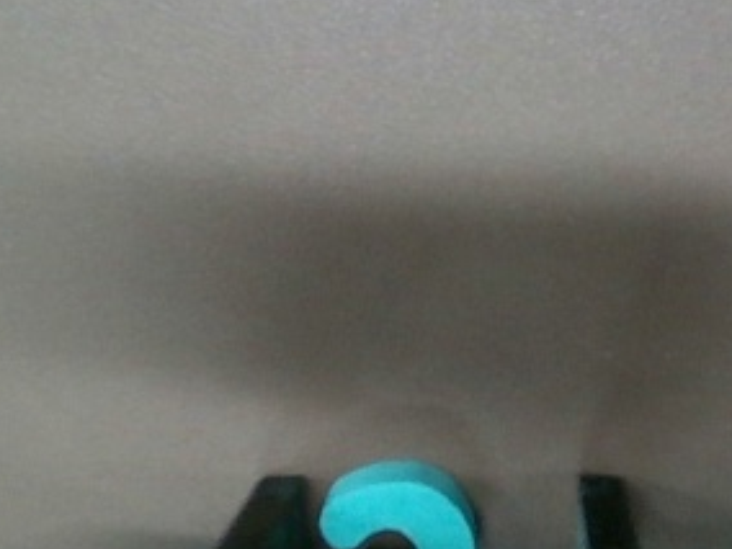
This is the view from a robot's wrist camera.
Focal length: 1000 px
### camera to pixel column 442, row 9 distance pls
14.2 centimeters.

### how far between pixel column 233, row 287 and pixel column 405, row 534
4.5 centimeters.

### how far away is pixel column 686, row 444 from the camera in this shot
15.4 centimeters.

